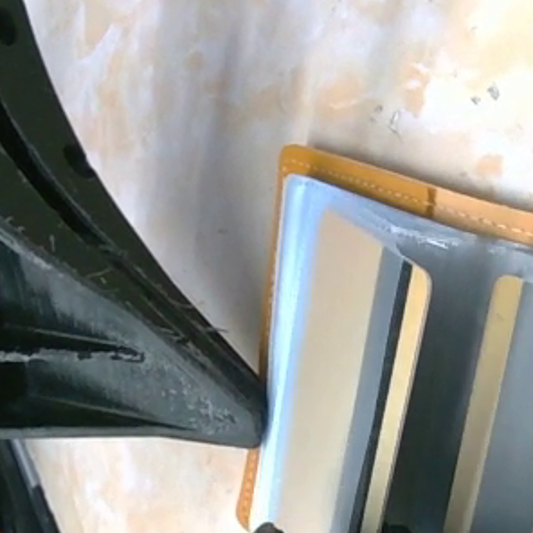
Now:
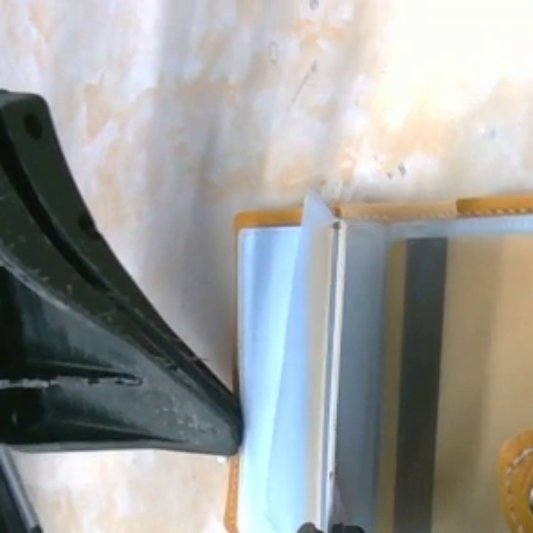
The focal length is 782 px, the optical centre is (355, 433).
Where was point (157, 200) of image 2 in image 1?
[166, 125]
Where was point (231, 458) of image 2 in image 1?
[252, 450]
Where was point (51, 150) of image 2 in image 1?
[28, 59]
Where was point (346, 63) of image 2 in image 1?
out of view
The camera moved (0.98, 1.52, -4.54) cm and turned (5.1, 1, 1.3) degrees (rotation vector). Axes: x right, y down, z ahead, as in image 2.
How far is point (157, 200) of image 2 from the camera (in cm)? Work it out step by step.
Same point in image 1: (166, 125)
Lens distortion: small
With the camera's turn undone = (166, 125) rotated by (-5.1, -1, -1.3) degrees = (151, 206)
Shift in x = 151 - 157 = -6 px, too small to triangulate
Depth by eye: about 30.9 cm
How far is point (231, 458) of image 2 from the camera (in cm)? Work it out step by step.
Same point in image 1: (252, 450)
Lens distortion: small
With the camera's turn undone = (252, 450) rotated by (-5.1, -1, -1.3) degrees = (239, 523)
Shift in y = 523 - 458 = 65 px
Pixels from centre = 523 - 433 = 90 px
Depth = (focal length * move down - pixels from centre * move ahead) / shift = (782 * 1.52 - 90 * (-4.54)) / 65 = (1188.64 - (-408.6)) / 65 = 1597.24 / 65 = 24.6 cm
